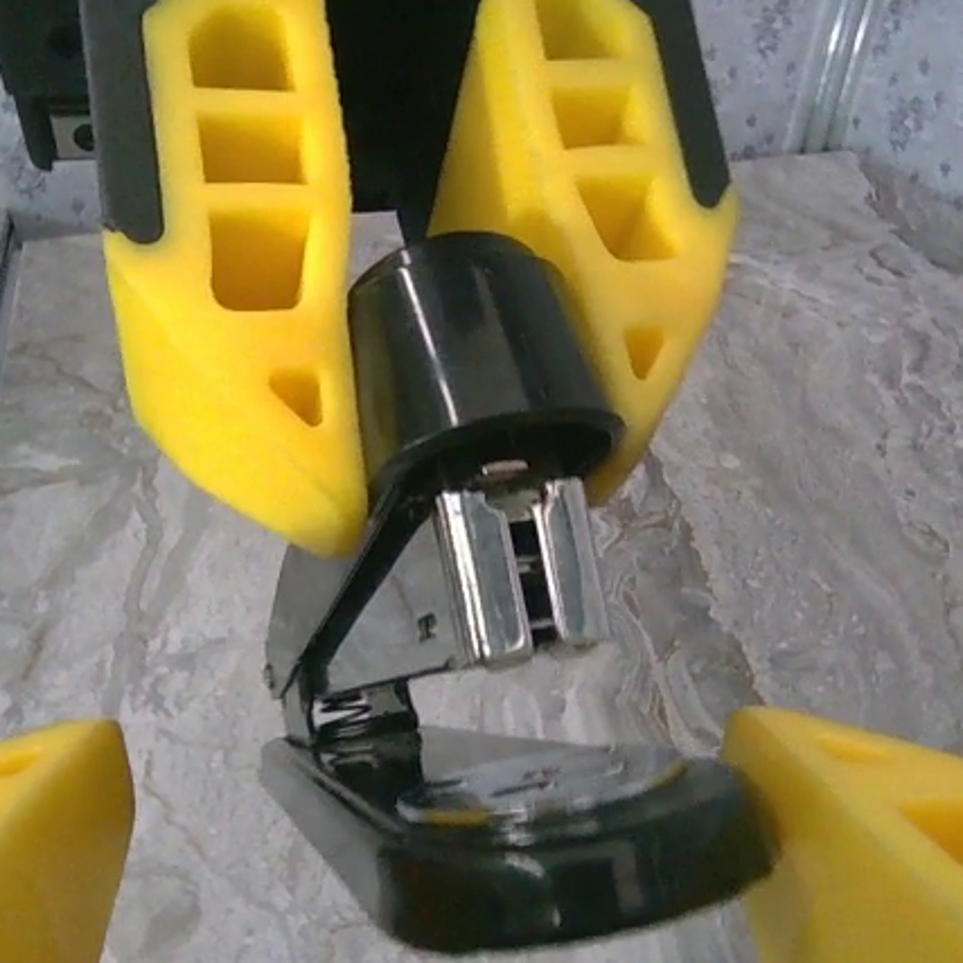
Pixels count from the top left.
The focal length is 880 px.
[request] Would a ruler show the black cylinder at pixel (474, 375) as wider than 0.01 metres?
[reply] Yes
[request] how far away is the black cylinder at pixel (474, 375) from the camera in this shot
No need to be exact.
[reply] Approx. 0.08 metres
